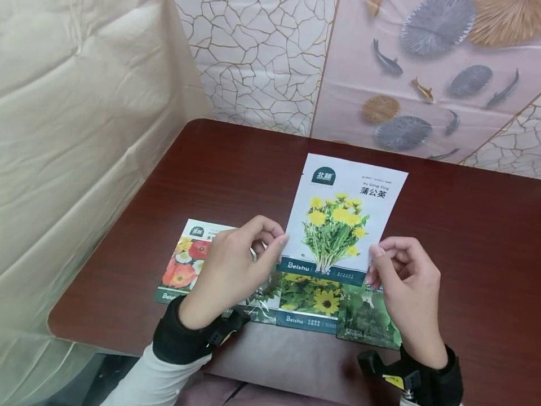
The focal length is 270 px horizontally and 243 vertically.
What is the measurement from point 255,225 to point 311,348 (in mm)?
266

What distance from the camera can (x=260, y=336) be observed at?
439 mm

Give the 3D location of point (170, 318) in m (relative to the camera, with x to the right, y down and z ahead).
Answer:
(-0.104, 0.134, 0.292)

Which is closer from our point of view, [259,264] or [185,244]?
[259,264]

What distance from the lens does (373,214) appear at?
1.040 feet

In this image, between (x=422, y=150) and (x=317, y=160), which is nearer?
(x=317, y=160)

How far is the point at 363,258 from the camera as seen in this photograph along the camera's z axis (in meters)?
0.337

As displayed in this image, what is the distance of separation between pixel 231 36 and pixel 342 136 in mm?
344

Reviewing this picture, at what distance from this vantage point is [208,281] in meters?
0.291

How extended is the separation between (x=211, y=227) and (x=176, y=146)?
0.901ft

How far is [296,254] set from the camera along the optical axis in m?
0.346

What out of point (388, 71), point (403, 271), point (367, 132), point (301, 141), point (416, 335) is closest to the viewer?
point (416, 335)

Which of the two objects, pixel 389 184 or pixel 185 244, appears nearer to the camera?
pixel 389 184

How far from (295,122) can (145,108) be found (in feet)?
1.124

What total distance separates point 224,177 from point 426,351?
500mm

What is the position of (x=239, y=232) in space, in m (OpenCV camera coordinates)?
(-0.033, 0.035, 0.296)

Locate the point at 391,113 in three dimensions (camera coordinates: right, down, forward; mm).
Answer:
(263, -215, 576)

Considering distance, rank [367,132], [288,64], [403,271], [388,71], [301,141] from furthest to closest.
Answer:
1. [301,141]
2. [367,132]
3. [288,64]
4. [388,71]
5. [403,271]

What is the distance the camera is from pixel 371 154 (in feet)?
2.359

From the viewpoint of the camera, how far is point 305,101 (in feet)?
2.053

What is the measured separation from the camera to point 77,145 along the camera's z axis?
0.405 meters

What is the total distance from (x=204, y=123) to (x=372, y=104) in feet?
1.433

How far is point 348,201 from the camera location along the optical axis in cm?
31.6
